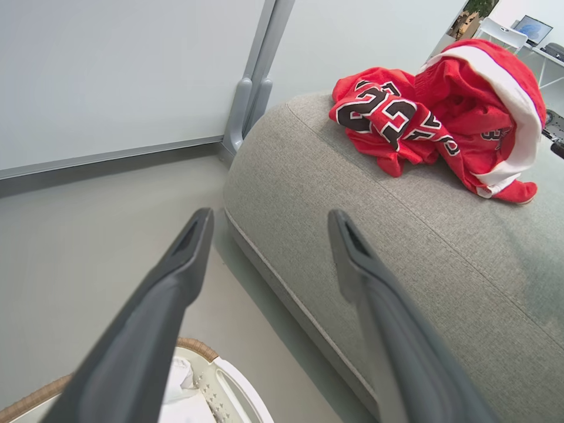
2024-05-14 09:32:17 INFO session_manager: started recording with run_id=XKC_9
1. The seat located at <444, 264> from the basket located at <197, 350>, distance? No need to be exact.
28cm
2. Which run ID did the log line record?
The run ID in the log line is XKC_9.
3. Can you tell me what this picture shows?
A gripper's two dark fingers reach over a grey floor beside a grey upholstered piece of furniture with a crumpled red garment on it, with a round white container below and a laptop on a white table in the background.
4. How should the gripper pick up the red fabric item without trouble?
Pinch a loose fold of the fabric and lift it gently so it doesn't snag or drag.
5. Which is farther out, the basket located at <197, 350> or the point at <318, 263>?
The point at <318, 263>
